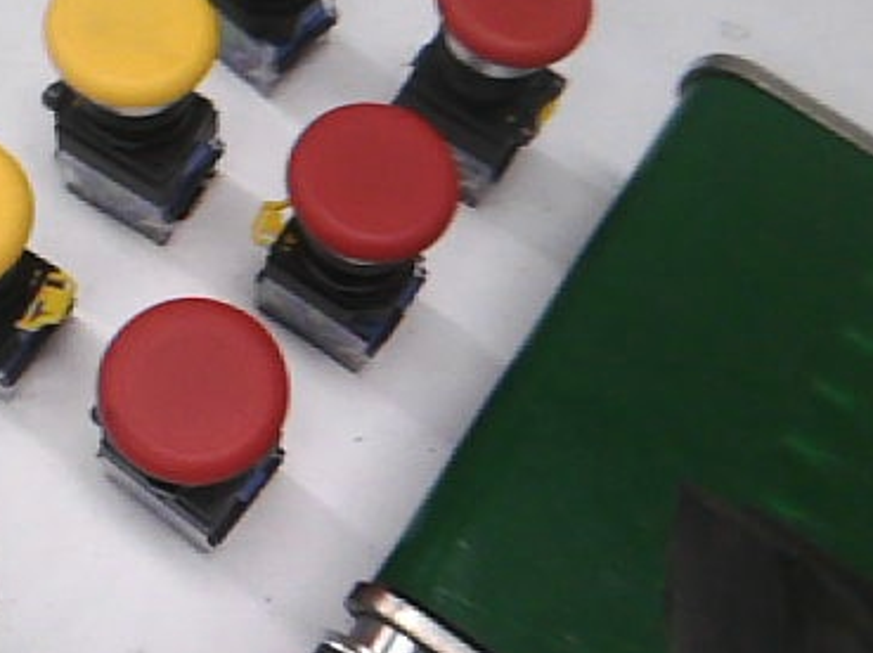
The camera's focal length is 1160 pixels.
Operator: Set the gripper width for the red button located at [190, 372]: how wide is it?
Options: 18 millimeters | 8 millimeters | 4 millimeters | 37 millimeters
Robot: 37 millimeters
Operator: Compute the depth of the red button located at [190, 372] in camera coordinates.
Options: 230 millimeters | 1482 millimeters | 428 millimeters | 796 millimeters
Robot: 230 millimeters
